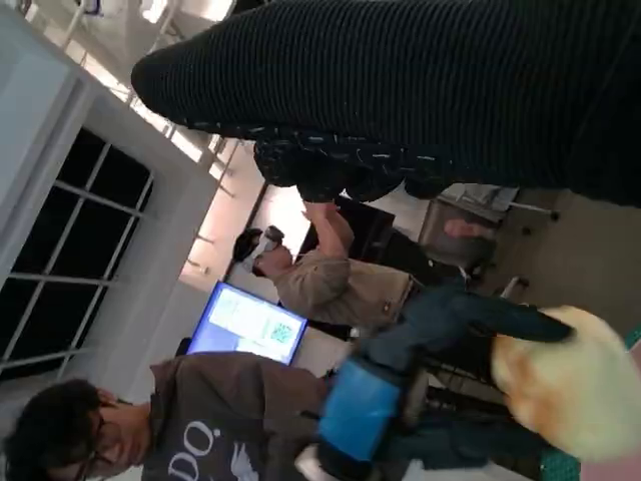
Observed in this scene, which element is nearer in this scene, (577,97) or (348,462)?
(577,97)

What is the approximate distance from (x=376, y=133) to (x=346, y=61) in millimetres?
24

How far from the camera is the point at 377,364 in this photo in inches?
9.06

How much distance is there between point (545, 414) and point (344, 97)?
7.24 inches

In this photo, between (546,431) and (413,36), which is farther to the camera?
(546,431)

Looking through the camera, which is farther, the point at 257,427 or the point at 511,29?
the point at 257,427

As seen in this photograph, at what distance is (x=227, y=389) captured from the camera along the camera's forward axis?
0.746 metres

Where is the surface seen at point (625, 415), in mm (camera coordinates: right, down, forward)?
(142, 82, 187)

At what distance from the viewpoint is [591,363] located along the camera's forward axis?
196 millimetres

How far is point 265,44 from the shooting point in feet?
0.420

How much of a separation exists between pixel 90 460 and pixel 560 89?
0.823 m

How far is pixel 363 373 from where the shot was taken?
232 millimetres

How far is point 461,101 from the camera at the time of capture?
4.45 inches

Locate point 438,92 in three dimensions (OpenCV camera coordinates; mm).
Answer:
(34, -42, 115)

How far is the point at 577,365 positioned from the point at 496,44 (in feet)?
0.545

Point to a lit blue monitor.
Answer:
(245, 325)

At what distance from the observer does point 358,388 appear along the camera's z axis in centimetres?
23.4

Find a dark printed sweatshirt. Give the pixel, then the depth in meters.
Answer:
(215,432), 0.729 meters

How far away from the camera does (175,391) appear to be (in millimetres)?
771
